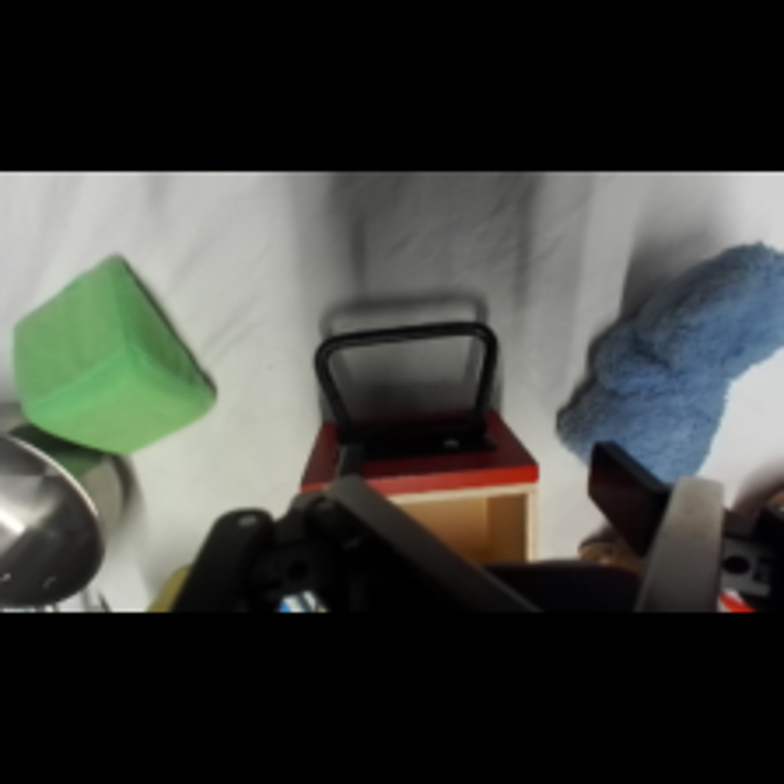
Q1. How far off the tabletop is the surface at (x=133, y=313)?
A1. 2.5 centimetres.

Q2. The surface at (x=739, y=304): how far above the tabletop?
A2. 7.2 centimetres.

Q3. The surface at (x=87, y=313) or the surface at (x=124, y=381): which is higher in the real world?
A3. The surface at (x=124, y=381).

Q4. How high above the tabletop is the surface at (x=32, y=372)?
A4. 3.4 centimetres.

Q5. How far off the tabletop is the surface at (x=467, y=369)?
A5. 0.0 centimetres.

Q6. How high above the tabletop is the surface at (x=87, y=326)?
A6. 2.7 centimetres.

